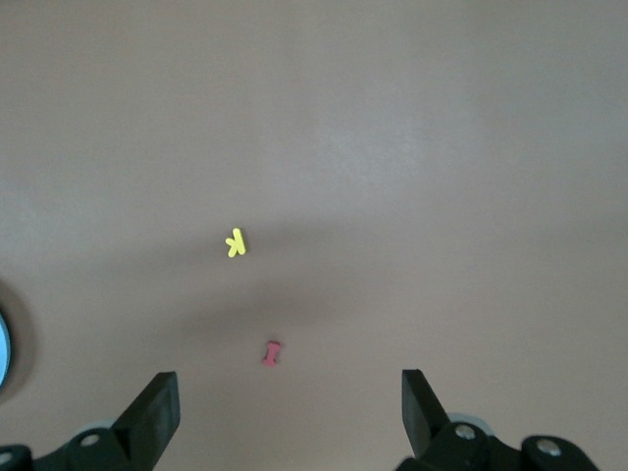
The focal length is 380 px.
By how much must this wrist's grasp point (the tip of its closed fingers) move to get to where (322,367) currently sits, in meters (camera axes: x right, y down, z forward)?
(0.018, 0.109, 0.328)

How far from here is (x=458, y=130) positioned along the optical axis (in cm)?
46.1

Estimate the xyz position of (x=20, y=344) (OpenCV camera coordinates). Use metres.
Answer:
(-0.383, 0.139, 0.486)

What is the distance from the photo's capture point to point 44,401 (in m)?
0.50

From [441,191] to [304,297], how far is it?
0.21m

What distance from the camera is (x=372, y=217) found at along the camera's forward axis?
472 mm

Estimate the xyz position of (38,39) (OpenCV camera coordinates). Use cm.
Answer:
(-33.0, -23.5, 44.8)

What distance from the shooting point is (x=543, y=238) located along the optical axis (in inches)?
18.75

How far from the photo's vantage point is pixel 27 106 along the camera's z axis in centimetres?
45.5

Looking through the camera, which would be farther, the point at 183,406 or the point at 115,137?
the point at 183,406

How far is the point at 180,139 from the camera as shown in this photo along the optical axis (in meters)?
0.46

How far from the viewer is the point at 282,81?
455 mm

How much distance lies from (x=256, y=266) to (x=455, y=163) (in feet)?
0.91

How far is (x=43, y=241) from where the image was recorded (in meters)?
0.47

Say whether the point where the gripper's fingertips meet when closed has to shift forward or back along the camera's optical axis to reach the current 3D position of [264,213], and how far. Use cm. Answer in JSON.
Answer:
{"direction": "forward", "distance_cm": 30.7}

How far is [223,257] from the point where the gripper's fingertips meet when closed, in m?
0.33

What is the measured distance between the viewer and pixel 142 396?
0.13 m

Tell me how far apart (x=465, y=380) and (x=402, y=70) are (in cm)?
40.1

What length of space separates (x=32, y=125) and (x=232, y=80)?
249 mm

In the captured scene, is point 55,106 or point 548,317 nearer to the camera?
point 55,106

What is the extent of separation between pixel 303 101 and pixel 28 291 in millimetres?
421

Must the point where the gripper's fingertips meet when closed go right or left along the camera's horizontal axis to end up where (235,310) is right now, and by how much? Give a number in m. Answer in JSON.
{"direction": "left", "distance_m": 0.092}

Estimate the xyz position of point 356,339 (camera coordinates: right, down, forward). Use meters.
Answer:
(0.052, 0.131, 0.488)

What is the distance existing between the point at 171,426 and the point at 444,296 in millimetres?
406
